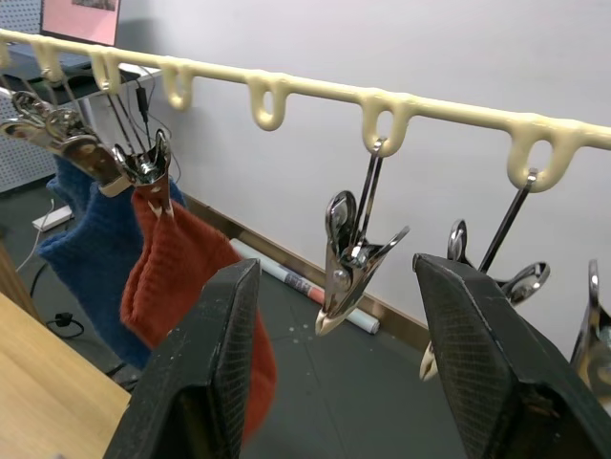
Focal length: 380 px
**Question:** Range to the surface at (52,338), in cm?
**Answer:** The camera sees the surface at (52,338) at a depth of 33.2 cm.

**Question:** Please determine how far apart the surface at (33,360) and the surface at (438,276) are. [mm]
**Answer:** The distance separating the surface at (33,360) and the surface at (438,276) is roughly 366 mm.

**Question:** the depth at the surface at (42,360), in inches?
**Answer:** The estimated depth of the surface at (42,360) from the camera is 12.5 in.

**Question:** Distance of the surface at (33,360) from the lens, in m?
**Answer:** In camera coordinates, the surface at (33,360) has a depth of 0.319 m.

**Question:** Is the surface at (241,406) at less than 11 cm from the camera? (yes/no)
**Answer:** Yes.

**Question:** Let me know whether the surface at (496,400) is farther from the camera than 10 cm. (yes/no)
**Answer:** No.

